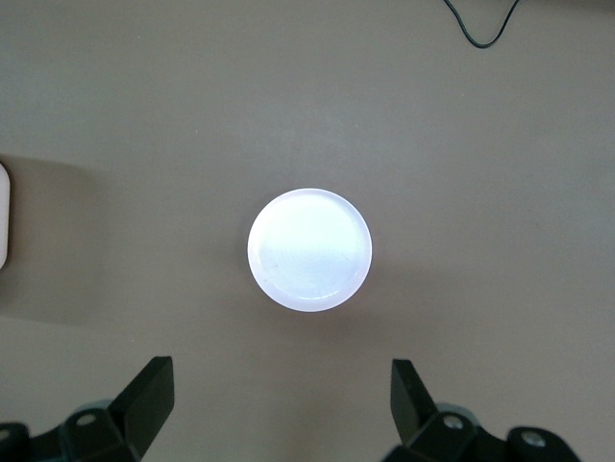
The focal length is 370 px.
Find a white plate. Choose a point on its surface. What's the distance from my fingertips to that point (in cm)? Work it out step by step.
Where the fingertips would meet: at (285, 368), depth ≈ 16.4 cm
White plate: at (308, 241), depth ≈ 56.8 cm
Ahead = object depth - fingertip depth = 56.8 - 16.4 = 40.4 cm
Right of the fingertips ≈ 0.9 cm
Down from the fingertips ≈ -4.7 cm
Distance = sqrt(ahead^2 + right^2 + down^2) = sqrt(40.4^2 + 0.9^2 + (-4.7)^2) = 40.7 cm
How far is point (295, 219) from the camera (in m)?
0.565
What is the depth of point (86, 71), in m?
0.567
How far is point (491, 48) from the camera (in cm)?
53.9
